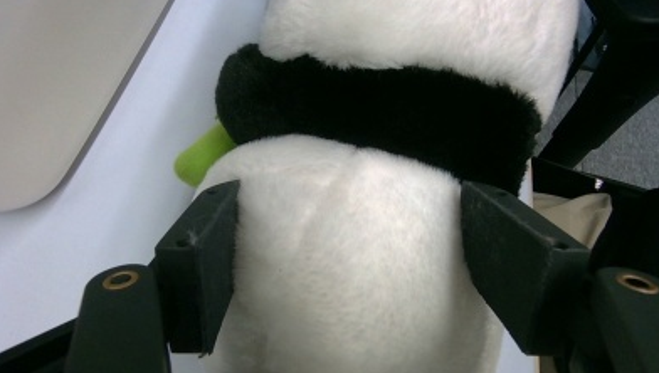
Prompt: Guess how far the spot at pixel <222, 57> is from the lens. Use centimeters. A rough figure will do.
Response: 26 centimeters

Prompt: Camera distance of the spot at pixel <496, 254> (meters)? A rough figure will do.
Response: 0.07 meters

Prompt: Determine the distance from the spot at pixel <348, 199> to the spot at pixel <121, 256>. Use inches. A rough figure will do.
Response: 7 inches

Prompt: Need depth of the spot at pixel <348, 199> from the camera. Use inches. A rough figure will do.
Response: 3 inches

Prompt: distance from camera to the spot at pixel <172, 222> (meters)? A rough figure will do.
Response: 0.21 meters

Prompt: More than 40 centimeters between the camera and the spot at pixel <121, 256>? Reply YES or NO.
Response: NO

